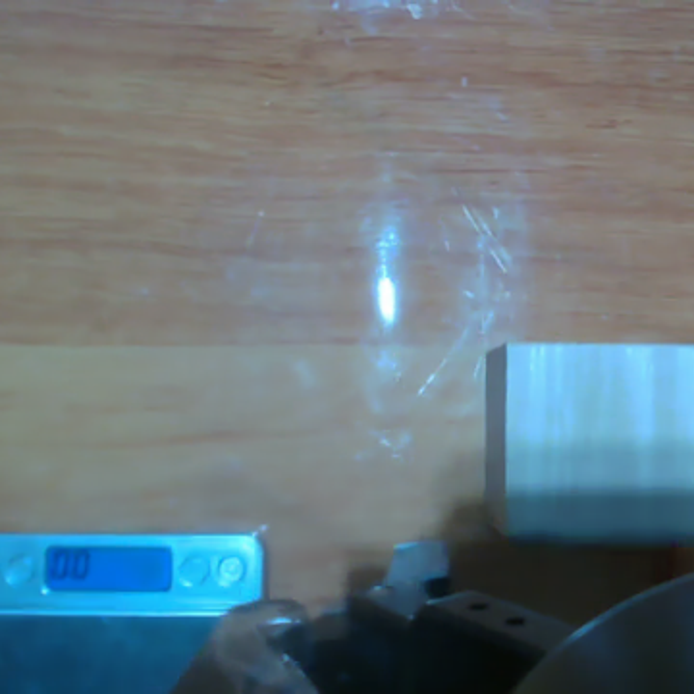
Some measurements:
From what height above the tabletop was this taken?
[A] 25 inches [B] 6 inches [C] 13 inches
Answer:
C
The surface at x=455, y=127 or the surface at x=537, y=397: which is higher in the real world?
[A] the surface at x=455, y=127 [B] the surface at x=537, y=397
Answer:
B
